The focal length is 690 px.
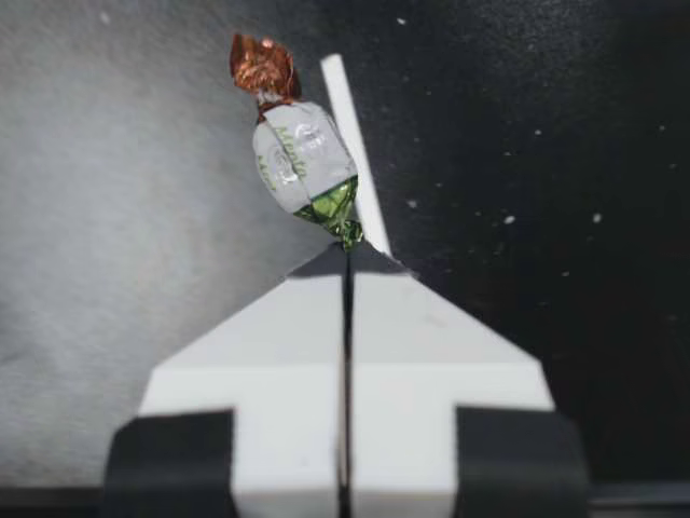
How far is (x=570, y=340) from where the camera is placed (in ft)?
1.038

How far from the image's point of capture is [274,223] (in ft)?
1.116

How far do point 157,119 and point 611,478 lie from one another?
280mm

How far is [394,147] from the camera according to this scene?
32.9cm

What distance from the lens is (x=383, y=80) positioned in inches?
12.98

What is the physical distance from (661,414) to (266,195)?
0.691 ft

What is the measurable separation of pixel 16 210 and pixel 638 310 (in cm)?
31.7

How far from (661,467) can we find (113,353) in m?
0.271

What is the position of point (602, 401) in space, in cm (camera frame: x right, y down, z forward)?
(11.9, 6.1, 31.4)

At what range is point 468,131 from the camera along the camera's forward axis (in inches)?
12.71

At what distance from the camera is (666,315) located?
0.309m

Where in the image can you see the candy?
(302, 157)

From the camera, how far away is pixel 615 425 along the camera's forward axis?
313 mm

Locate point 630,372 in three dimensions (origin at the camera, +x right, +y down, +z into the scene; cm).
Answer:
(13.1, 4.7, 31.1)

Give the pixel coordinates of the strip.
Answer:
(347,130)

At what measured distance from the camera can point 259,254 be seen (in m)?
0.342
